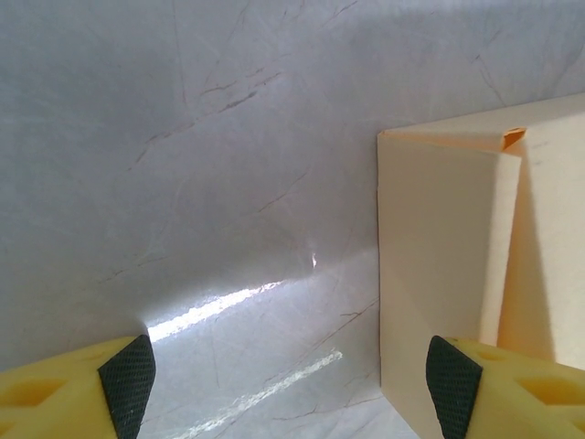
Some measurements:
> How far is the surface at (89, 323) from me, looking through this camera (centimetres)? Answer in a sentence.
The surface at (89, 323) sits about 8.5 cm away.
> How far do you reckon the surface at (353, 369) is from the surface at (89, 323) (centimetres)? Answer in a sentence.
The distance is about 9.0 cm.
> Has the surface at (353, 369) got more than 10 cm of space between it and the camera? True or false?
true
